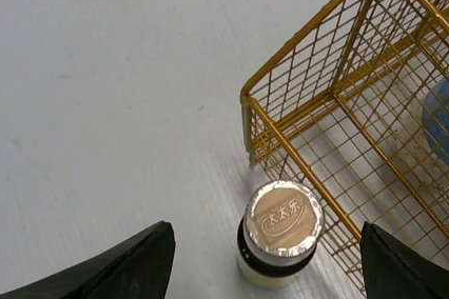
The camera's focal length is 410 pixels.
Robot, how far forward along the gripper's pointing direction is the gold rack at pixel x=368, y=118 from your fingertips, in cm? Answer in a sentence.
The axial distance from the jaws to the gold rack at pixel x=368, y=118 is 13.7 cm.
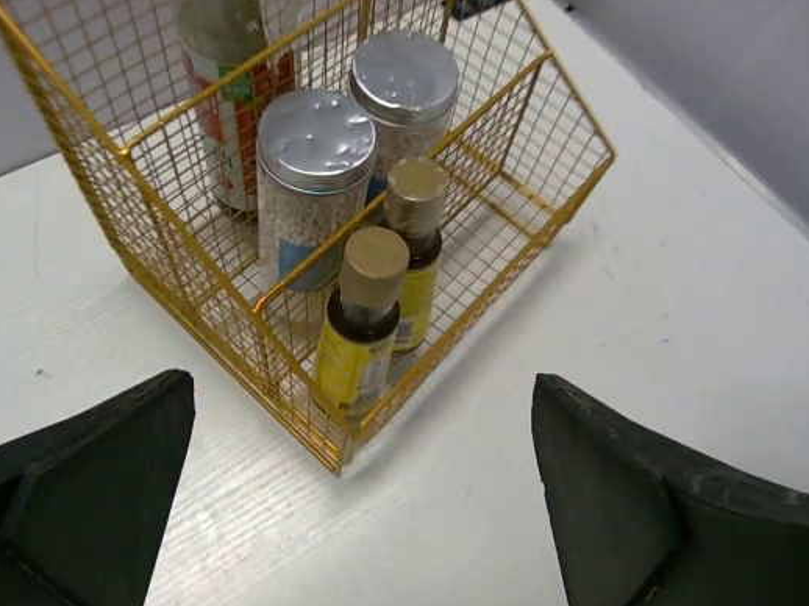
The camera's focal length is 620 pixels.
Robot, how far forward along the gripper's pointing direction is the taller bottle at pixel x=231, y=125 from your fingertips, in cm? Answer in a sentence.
The axial distance from the jaws to the taller bottle at pixel x=231, y=125 is 21.4 cm.
